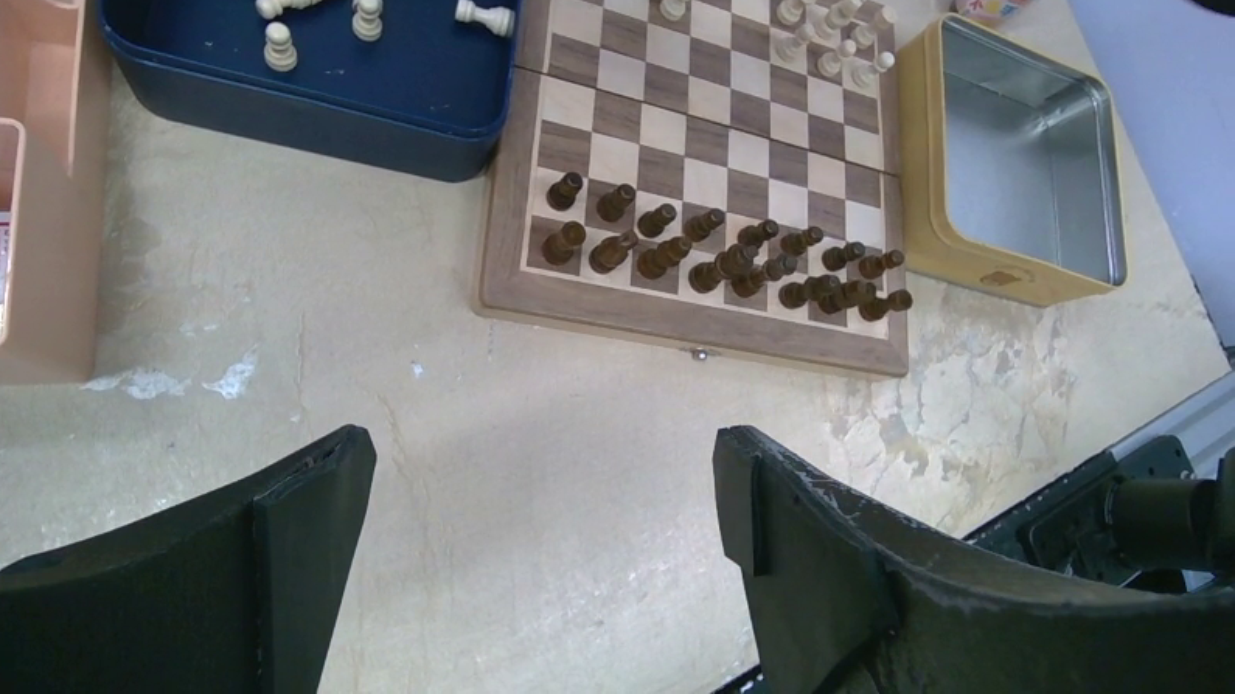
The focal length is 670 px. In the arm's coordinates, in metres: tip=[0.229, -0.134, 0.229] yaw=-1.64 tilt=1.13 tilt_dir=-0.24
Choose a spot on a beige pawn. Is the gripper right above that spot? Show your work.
Beige pawn: at (281, 53)
Going straight down, the gripper lands at: (428, 481)
Gap right in the picture ≈ -0.093 m
Gap up in the picture ≈ 0.218 m
Picture right, in the arm's axes = (cos(yaw), sin(yaw)) = (cos(-1.64), sin(-1.64)) = (-0.069, -0.998)
Picture up, in the arm's axes = (-sin(yaw), cos(yaw)) = (0.998, -0.069)
Move = gap right × picture right + gap up × picture up = -0.093 × (-0.069, -0.998) + 0.218 × (0.998, -0.069) = (0.224, 0.078) m
New position = tip + move = (0.229, -0.134) + (0.224, 0.078) = (0.453, -0.056) m
Length of the move = √(0.224² + 0.078²) = 0.237 m
Lined up (within 0.02 m)? 0.237 ≥ 0.02, so no
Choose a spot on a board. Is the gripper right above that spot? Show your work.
Board: at (752, 157)
Going straight down, the gripper lands at: (428, 481)
Gap right in the picture ≈ 0.188 m
Gap up in the picture ≈ 0.206 m
Picture right, in the arm's axes = (cos(yaw), sin(yaw)) = (cos(-1.64), sin(-1.64)) = (-0.069, -0.998)
Picture up, in the arm's axes = (-sin(yaw), cos(yaw)) = (0.998, -0.069)
Move = gap right × picture right + gap up × picture up = 0.188 × (-0.069, -0.998) + 0.206 × (0.998, -0.069) = (0.193, -0.202) m
New position = tip + move = (0.229, -0.134) + (0.193, -0.202) = (0.422, -0.336) m
Length of the move = √(0.193² + (-0.202)²) = 0.279 m
Lined up (within 0.02 m)? 0.279 ≥ 0.02, so no
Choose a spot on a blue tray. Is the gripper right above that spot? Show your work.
Blue tray: at (180, 22)
Going straight down, the gripper lands at: (428, 481)
Gap right in the picture ≈ -0.145 m
Gap up in the picture ≈ 0.232 m
Picture right, in the arm's axes = (cos(yaw), sin(yaw)) = (cos(-1.64), sin(-1.64)) = (-0.069, -0.998)
Picture up, in the arm's axes = (-sin(yaw), cos(yaw)) = (0.998, -0.069)
Move = gap right × picture right + gap up × picture up = -0.145 × (-0.069, -0.998) + 0.232 × (0.998, -0.069) = (0.242, 0.129) m
New position = tip + move = (0.229, -0.134) + (0.242, 0.129) = (0.471, -0.005) m
Length of the move = √(0.242² + 0.129²) = 0.274 m
Lined up (within 0.02 m)? 0.274 ≥ 0.02, so no
